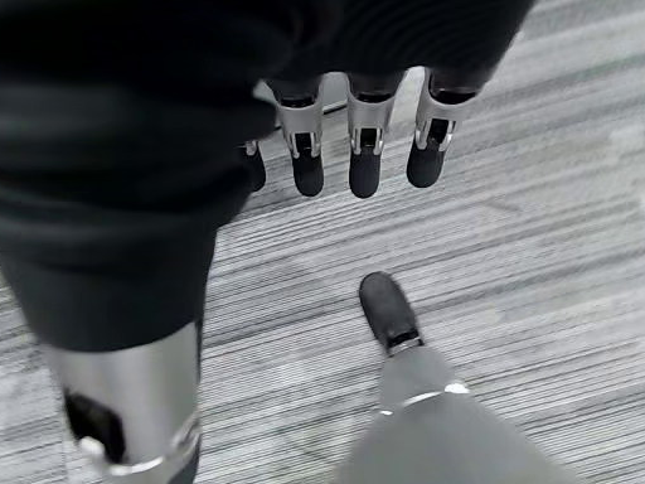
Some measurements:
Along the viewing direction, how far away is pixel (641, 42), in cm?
approximately 61.2 centimetres
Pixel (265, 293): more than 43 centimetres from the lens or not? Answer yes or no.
yes
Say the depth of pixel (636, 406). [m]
approximately 0.513 metres
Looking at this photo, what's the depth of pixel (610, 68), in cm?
approximately 60.8 centimetres
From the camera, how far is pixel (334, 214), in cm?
approximately 60.1 centimetres
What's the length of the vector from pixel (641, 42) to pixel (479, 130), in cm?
approximately 27.3 centimetres
